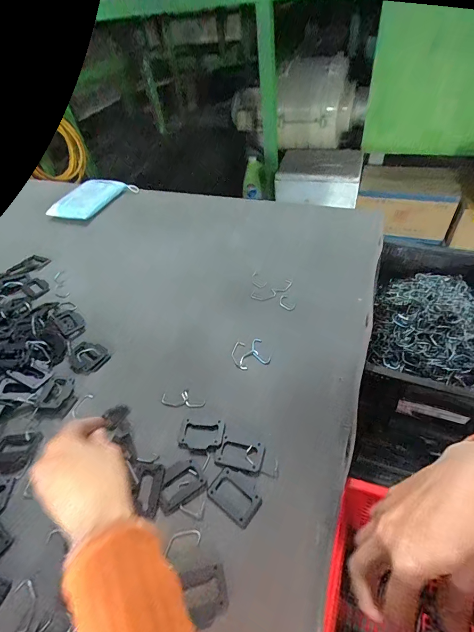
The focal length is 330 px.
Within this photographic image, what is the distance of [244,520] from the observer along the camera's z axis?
0.322 metres

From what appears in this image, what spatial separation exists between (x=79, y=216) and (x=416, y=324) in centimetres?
73.9

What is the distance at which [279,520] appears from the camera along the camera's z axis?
1.050ft

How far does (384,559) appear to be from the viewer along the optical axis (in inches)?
9.46

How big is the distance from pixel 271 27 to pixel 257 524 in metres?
1.360

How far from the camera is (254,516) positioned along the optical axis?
1.065ft

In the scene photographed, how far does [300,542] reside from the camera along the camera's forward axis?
0.306m

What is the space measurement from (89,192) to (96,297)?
0.376 meters

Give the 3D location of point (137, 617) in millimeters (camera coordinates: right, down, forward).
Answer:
(-59, 180, 197)

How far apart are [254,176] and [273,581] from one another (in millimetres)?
1818

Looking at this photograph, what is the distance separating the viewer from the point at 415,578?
0.215 meters

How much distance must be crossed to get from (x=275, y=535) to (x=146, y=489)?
139mm

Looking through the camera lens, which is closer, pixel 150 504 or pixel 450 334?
pixel 150 504

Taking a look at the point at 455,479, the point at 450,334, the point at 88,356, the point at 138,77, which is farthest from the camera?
the point at 138,77

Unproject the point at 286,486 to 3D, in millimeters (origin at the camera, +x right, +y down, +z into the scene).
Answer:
(51, 177, 343)

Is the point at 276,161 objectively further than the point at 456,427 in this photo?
Yes

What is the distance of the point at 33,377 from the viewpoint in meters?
0.457

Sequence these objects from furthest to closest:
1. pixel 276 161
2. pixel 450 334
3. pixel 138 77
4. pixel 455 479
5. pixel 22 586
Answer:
pixel 138 77, pixel 276 161, pixel 450 334, pixel 22 586, pixel 455 479

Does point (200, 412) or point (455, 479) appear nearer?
point (455, 479)

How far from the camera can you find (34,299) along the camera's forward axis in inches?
23.48

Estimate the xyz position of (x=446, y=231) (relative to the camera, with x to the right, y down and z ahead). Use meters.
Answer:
(1.159, -0.471, 1.823)

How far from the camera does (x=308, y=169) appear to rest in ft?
6.237

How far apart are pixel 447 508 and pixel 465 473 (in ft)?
0.091
